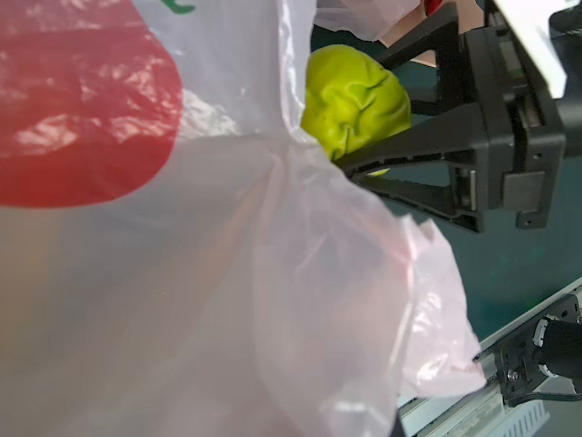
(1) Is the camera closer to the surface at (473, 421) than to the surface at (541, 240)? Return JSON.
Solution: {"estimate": true}
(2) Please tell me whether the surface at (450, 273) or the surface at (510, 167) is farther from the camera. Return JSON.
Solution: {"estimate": "surface at (510, 167)"}
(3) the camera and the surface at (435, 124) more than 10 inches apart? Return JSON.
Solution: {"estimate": false}
